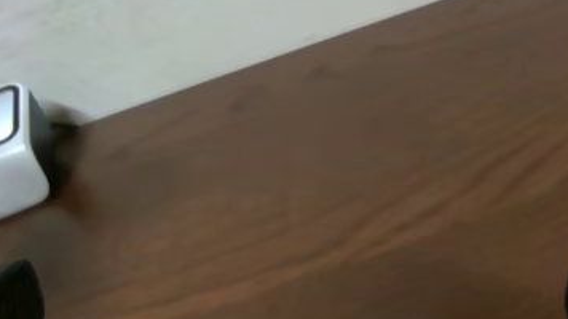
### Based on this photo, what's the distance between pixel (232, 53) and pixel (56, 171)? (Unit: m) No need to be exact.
Close to 0.23 meters.

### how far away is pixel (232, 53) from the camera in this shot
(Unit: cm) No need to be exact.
59 centimeters.

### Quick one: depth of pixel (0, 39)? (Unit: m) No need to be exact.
Somewhere near 0.55 meters.

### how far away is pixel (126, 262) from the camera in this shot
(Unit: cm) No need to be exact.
That's 39 centimeters.

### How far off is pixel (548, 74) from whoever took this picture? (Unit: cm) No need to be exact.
41 centimeters, roughly.

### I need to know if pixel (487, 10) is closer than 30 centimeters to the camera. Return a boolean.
False

